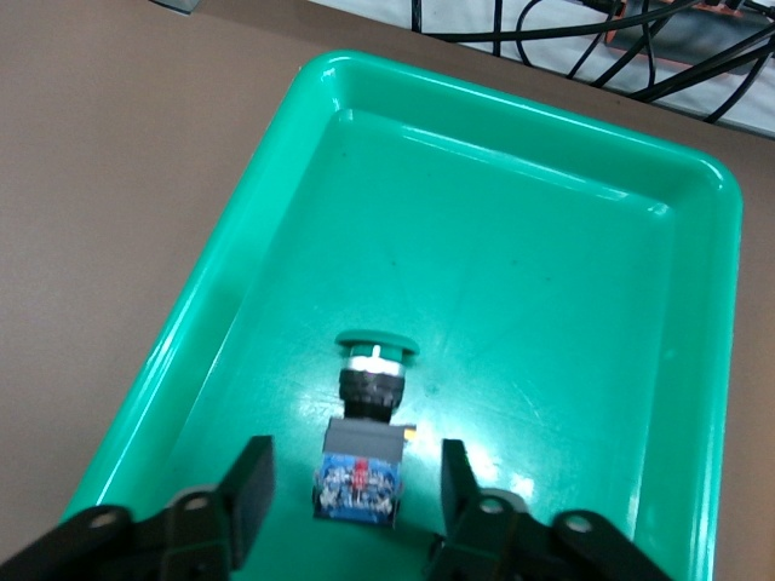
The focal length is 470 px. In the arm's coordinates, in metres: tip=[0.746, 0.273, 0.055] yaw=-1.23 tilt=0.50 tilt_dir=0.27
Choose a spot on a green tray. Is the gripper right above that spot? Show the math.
Green tray: at (550, 247)
Going straight down, the gripper lands at: (361, 465)
Gap right in the picture ~ 0.104 m
Gap up in the picture ~ 0.114 m
Picture right, in the arm's axes = (cos(yaw), sin(yaw)) = (cos(-1.23), sin(-1.23)) = (0.334, -0.942)
Picture up, in the arm's axes = (-sin(yaw), cos(yaw)) = (0.942, 0.334)
Move = gap right * picture right + gap up * picture up = 0.104 * (0.334, -0.942) + 0.114 * (0.942, 0.334) = (0.142, -0.060) m
Goal = tip + move = (0.746, 0.273) + (0.142, -0.060) = (0.888, 0.213) m
Length of the move = sqrt(0.142**2 + (-0.060)**2) = 0.154 m
Lined up (within 0.02 m)? 0.154 >= 0.02, so no
